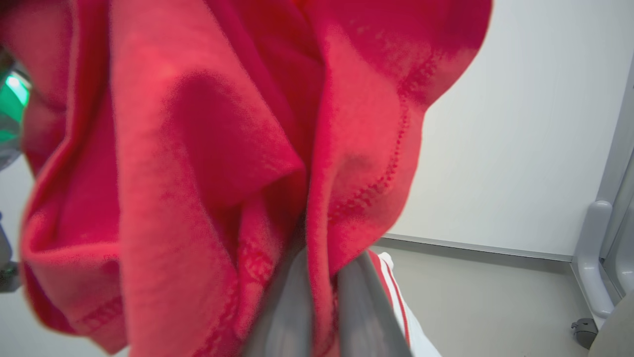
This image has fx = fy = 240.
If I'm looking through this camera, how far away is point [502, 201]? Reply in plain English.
In camera coordinates, point [502, 201] has a depth of 22.4 in.
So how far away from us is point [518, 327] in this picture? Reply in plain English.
Looking through the camera, point [518, 327] is about 20.0 in away.
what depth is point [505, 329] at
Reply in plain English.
The distance from the camera to point [505, 329] is 20.1 in.
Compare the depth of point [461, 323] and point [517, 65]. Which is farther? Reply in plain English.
From the camera's viewpoint, the farther of point [461, 323] and point [517, 65] is point [461, 323].
